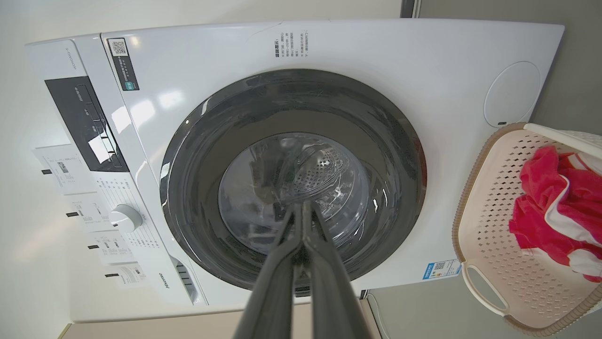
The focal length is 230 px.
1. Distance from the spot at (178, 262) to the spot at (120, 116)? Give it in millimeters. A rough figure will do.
roughly 343 millimetres
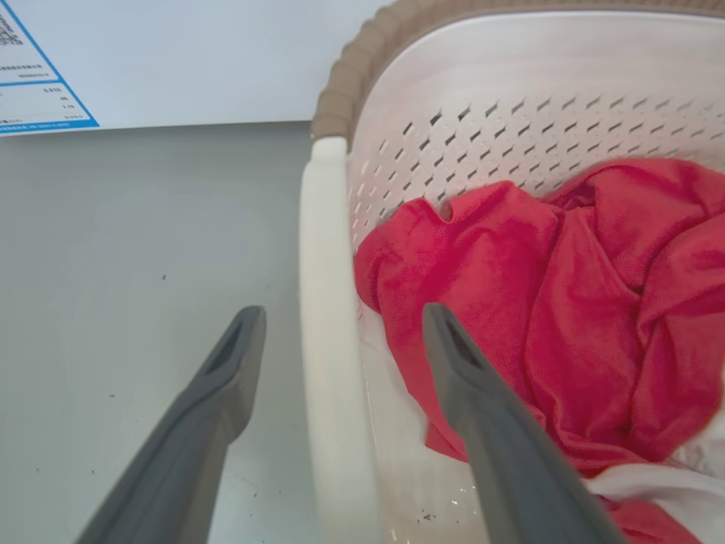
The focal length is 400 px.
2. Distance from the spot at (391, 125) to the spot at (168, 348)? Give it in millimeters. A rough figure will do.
roughly 166 millimetres
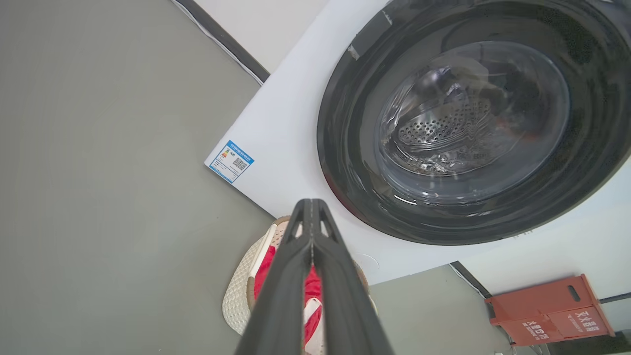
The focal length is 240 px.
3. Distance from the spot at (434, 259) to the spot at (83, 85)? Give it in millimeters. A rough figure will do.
roughly 882 millimetres
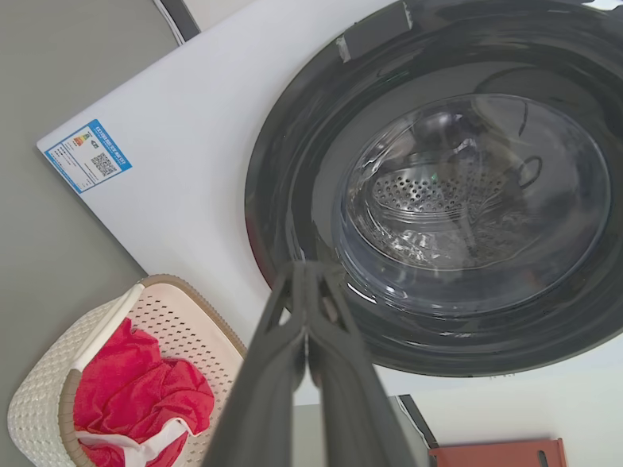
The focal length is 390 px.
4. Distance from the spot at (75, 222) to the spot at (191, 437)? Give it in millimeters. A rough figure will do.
roughly 341 millimetres
